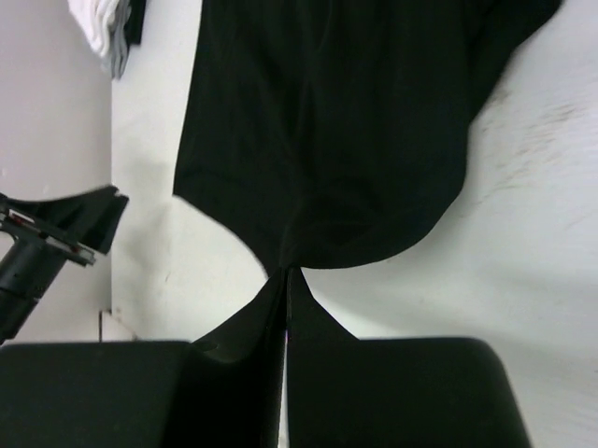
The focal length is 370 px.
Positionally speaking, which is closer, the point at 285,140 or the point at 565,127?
the point at 565,127

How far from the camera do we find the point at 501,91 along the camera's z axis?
195 millimetres

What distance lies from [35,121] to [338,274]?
28.16 inches

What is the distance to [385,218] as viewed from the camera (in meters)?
0.231

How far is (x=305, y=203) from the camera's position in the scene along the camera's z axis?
0.270m

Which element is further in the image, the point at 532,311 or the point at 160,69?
the point at 160,69

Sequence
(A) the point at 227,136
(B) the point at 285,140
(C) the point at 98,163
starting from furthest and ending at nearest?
(C) the point at 98,163 → (A) the point at 227,136 → (B) the point at 285,140

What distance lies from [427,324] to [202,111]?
1.138 ft

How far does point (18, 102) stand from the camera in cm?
67.6

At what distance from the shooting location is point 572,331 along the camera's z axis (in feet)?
0.569

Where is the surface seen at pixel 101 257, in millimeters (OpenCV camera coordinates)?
(-426, 64, 780)

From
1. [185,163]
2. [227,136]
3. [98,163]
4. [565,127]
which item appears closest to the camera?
[565,127]

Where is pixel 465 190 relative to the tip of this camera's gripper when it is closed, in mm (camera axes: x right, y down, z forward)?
(100, -40, 61)

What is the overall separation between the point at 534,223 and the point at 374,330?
0.413ft

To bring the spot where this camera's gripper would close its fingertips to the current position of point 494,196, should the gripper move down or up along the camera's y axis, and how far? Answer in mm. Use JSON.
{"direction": "up", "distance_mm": 36}

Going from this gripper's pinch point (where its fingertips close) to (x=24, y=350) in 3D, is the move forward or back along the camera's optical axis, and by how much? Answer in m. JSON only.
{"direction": "back", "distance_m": 0.115}

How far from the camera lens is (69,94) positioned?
28.83 inches

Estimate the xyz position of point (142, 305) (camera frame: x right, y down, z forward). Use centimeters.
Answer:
(-26.2, 13.0, 60.5)

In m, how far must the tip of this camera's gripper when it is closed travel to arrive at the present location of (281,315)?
0.050

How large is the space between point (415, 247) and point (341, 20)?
170mm

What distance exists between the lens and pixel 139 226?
60.7 centimetres

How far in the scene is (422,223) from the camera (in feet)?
0.717

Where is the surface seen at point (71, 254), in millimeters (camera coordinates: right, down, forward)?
(-268, 32, 426)

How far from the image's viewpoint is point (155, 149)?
21.77 inches

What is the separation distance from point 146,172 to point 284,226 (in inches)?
14.00

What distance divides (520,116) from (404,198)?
0.075 meters

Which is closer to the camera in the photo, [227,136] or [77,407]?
[77,407]
